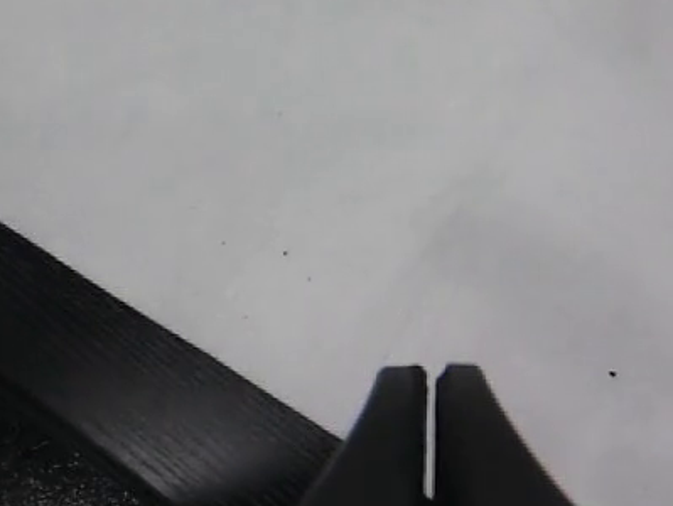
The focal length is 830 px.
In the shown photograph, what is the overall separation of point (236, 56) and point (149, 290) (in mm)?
95

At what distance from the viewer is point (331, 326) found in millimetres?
297

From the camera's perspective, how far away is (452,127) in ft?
0.981

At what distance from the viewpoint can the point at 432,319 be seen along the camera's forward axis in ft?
0.950

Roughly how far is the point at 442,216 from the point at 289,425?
0.089 metres

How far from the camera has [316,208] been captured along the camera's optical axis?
11.98 inches

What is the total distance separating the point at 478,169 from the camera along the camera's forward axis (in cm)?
29.5

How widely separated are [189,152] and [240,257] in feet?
0.151

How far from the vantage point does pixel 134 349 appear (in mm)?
302

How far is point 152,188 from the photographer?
319 millimetres

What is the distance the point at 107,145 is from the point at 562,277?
0.179m

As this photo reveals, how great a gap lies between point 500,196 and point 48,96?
180 mm

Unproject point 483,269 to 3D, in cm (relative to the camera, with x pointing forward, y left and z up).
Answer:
(28.9, -5.2, -0.6)

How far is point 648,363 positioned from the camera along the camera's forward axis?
0.274 m

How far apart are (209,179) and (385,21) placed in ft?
0.296

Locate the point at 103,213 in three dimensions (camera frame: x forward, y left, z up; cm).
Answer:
(32.0, 8.6, 1.5)

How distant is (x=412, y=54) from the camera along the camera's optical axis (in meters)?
0.306

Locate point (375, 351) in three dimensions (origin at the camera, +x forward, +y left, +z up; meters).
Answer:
(0.292, -0.014, -0.034)
